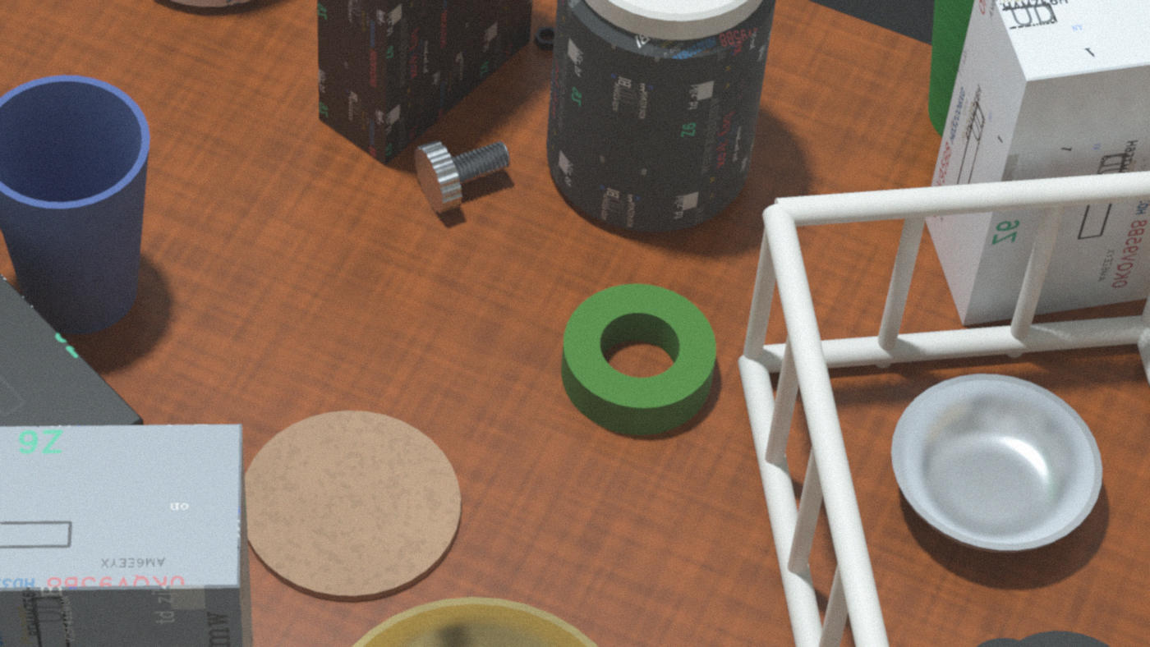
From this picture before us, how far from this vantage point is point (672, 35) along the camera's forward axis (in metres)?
1.217

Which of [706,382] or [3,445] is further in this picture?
[706,382]

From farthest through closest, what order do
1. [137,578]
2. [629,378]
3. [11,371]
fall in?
[629,378] > [11,371] > [137,578]

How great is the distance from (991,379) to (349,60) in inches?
11.49

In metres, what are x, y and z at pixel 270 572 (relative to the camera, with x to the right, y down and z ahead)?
(-0.116, 0.095, 1.210)

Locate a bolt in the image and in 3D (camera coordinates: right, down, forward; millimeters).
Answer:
(454, 171), at (-49, -63, 1299)

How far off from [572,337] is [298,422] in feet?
0.373

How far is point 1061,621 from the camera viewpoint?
1.217 meters

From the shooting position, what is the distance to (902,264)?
122.8cm

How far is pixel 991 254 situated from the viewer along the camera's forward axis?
1260mm

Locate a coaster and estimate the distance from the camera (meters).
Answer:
[351,506], 1.225 meters

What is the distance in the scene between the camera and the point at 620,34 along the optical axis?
4.016 feet

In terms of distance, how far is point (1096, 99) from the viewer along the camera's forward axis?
1.192 meters

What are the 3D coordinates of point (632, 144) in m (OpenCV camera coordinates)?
(0.023, -0.072, 1.267)

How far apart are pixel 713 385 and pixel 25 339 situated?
27.8cm

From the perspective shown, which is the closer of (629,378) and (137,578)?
(137,578)

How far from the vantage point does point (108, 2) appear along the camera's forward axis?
1376 mm

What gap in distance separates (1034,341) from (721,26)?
0.619ft

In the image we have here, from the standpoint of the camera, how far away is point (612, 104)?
1.253 metres
